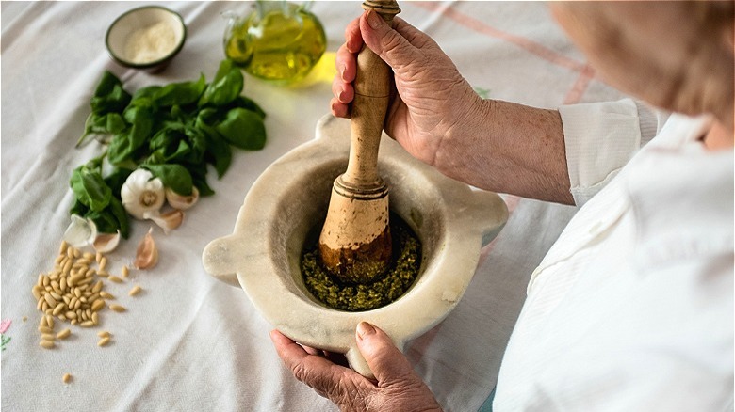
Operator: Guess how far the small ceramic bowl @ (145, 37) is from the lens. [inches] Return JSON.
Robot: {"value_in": 40.1}
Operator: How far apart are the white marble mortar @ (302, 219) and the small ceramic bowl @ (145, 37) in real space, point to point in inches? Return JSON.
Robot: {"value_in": 11.8}
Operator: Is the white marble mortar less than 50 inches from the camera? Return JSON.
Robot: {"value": true}
